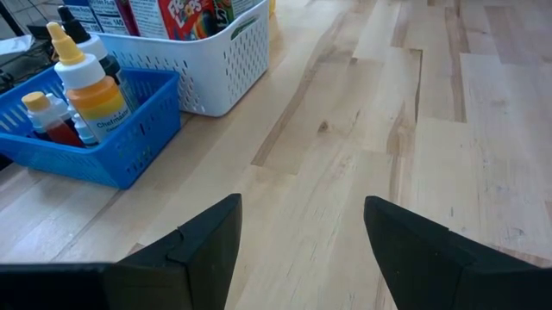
<question>How far past the fingertips, in the pointing direction, is the white cap seen at [81, 74]?</question>
<answer>The approach depth from the fingertips to the white cap seen at [81, 74] is about 10.4 centimetres.</answer>
<question>What's the range from the camera to the squeeze bottle seen at [92, 94]?</question>
<answer>The camera sees the squeeze bottle seen at [92, 94] at a depth of 20.2 centimetres.</answer>
<question>Where do I need to move, side to side and up and down, to be pointing at the white cap seen at [81, 74]?</question>
<answer>The gripper is lined up with the white cap seen at [81, 74] once it moves 14.8 centimetres to the left and 4.4 centimetres up.</answer>
<question>Right or left: which way to slide the gripper toward the blue bin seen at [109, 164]?</question>
<answer>Measured against the claw, the blue bin lies left.</answer>
<question>Should the TCP slide left or right to align with the squeeze bottle seen at [92, 94]?</question>
<answer>Relative to the end effector, the squeeze bottle seen at [92, 94] falls on the left.</answer>
